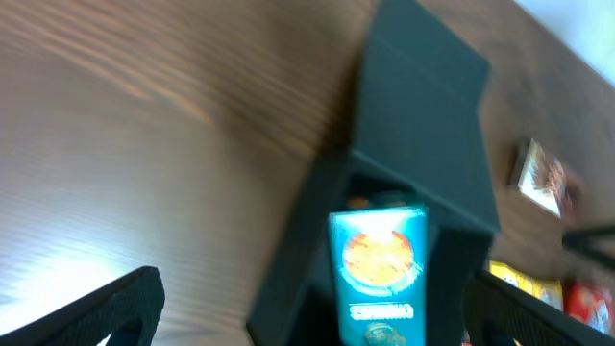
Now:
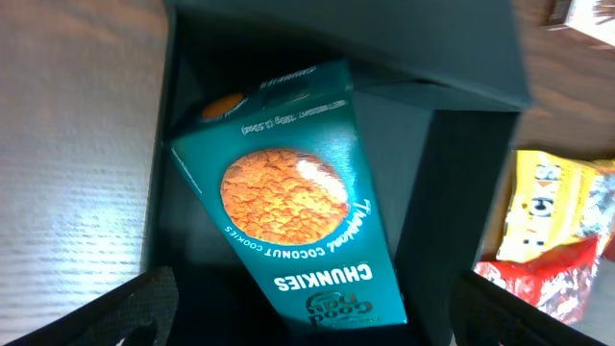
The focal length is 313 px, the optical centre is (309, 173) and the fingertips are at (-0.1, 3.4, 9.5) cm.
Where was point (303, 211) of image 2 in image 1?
[387, 265]
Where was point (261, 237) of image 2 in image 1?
[358, 278]
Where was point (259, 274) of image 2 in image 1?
[341, 305]
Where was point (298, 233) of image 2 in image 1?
[380, 278]
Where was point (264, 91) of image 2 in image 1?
[380, 199]
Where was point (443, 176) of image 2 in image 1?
[446, 268]
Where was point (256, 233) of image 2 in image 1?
[356, 274]
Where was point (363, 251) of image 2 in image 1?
[412, 297]
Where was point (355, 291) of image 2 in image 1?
[399, 326]
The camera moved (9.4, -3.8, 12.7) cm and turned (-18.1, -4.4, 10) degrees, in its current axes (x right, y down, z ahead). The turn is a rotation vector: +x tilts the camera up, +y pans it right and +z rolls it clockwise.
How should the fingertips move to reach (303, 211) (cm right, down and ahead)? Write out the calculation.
Same point in image 1: (387, 265)
Lens distortion: small
Corrected for the turn = (387, 265) rotated by (18.1, 4.4, -10) degrees = (416, 148)
Disparity in x = 416 - 303 = 113 px
Pixels from centre = 416 - 309 = 107 px
Depth = (focal length * move right - pixels from centre * move ahead) / disparity = (313 * 9.4 - 107 * 12.7) / 113 = (2942.2 - 1358.9) / 113 = 1583.3 / 113 = 14.0 cm
Right of the camera = (x - centre x) * depth / focal length = (303 - 309) * 14.0 / 313 = -0.3 cm
Down from the camera = (y - centre y) * depth / focal length = (211 - 173) * 14.0 / 313 = 1.7 cm
Offset = (right, down, depth) - fingertips = (-0.3, 1.7, 14.0) - (-0.1, 3.4, 9.5) = (-0.2, -1.7, 4.5) cm
Between the fingers? no
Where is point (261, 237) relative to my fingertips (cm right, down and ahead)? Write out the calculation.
Same point in image 1: (358, 278)
Lens distortion: small
Corrected for the turn = (358, 278) rotated by (18.1, 4.4, -10) degrees = (389, 165)
Disparity in x = 389 - 261 = 128 px
Pixels from centre = 389 - 309 = 80 px
Depth = (focal length * move right - pixels from centre * move ahead) / disparity = (313 * 9.4 - 80 * 12.7) / 128 = (2942.2 - 1016) / 128 = 1926.2 / 128 = 15.0 cm
Right of the camera = (x - centre x) * depth / focal length = (261 - 309) * 15.0 / 313 = -2.3 cm
Down from the camera = (y - centre y) * depth / focal length = (237 - 173) * 15.0 / 313 = 3.1 cm
Offset = (right, down, depth) - fingertips = (-2.3, 3.1, 15.0) - (-0.1, 3.4, 9.5) = (-2.2, -0.3, 5.5) cm
Between the fingers? no
